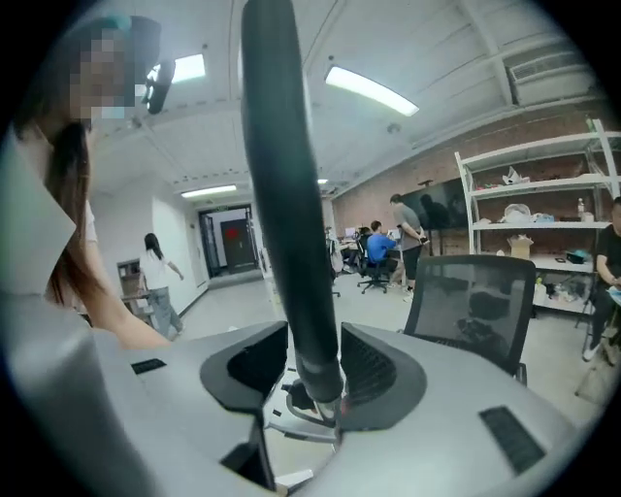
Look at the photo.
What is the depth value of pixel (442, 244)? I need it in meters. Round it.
2.2

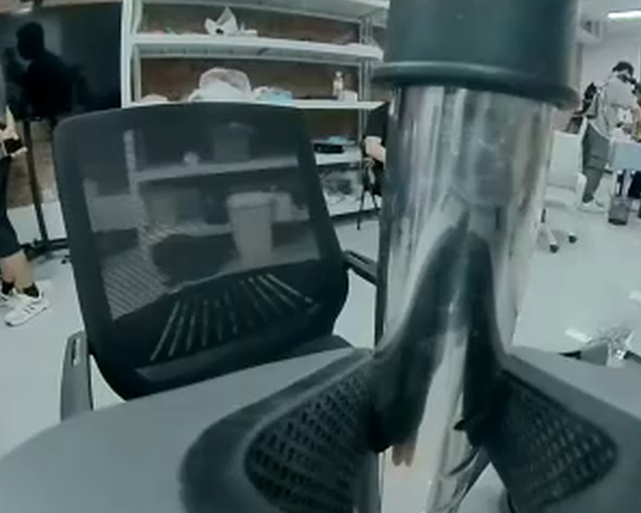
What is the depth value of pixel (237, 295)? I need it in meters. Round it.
0.7

